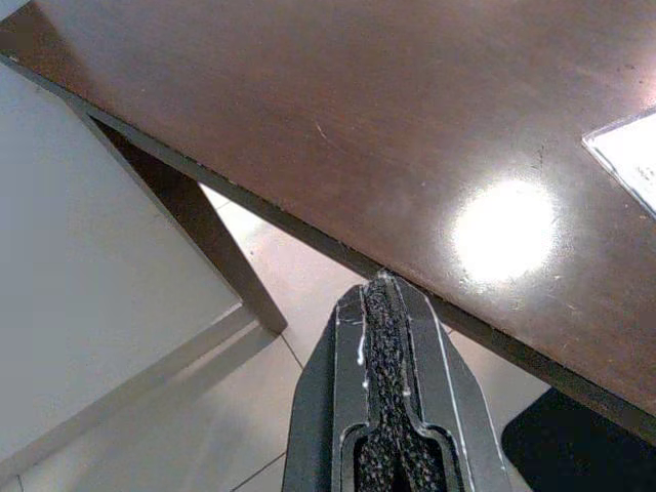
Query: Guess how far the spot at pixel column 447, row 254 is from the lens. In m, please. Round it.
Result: ~0.14 m
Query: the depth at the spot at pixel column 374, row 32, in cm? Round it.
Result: ~21 cm
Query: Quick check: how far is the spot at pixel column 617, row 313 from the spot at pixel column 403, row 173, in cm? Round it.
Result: ~9 cm
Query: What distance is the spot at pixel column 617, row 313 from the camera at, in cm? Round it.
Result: ~13 cm
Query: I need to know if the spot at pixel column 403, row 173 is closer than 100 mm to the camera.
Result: nope
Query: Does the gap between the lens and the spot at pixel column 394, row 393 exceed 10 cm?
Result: nope
